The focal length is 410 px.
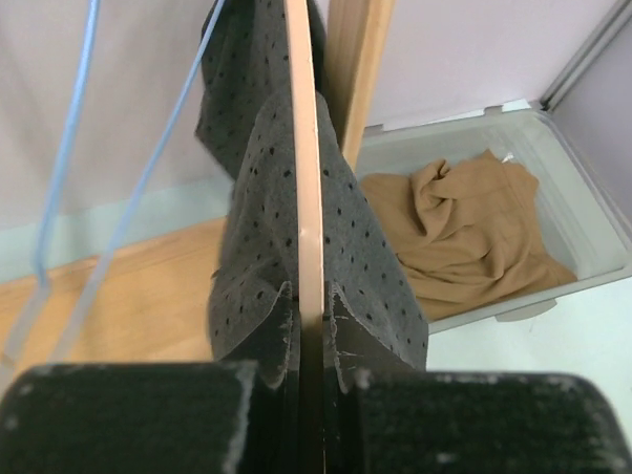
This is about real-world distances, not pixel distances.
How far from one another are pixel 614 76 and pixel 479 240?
0.425 m

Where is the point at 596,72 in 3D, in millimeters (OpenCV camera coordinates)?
(511, -298, 734)

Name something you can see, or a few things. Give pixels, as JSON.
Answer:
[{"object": "blue wire hanger", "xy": [66, 143]}]

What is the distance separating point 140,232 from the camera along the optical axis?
0.618 meters

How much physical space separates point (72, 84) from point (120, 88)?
4.7 centimetres

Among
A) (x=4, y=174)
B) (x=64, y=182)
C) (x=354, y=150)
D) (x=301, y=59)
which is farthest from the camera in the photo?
(x=64, y=182)

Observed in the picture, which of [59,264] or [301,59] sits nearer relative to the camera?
[301,59]

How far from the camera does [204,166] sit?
63.8cm

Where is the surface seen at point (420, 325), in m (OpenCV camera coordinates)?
(0.073, 0.062, 0.285)

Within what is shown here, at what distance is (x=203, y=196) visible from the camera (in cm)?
65.4

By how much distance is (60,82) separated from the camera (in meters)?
0.429

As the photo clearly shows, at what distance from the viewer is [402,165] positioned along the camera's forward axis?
674 mm

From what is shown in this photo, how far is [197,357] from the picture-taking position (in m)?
0.540

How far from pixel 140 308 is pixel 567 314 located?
2.059 ft

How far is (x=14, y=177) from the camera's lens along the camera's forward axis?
1.706ft

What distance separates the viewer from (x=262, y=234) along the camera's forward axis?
0.607 ft

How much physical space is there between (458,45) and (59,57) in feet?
1.713
